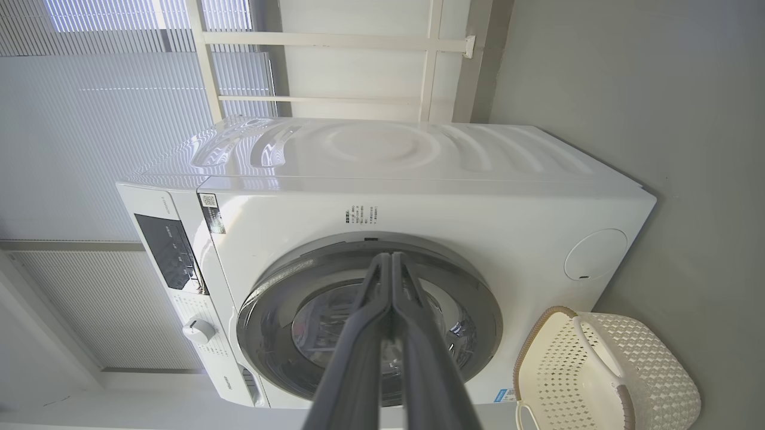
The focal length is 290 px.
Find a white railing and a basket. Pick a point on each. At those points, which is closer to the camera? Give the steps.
White railing: pixel (428, 43), depth ≈ 99.3 cm
Basket: pixel (614, 372), depth ≈ 34.6 cm
Depths: 34.6 < 99.3
Closer to the camera: basket
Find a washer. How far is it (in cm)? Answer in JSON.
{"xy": [269, 208], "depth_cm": 40.7}
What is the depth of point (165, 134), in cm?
116.1
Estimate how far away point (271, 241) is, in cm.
43.9
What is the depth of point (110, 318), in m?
1.642
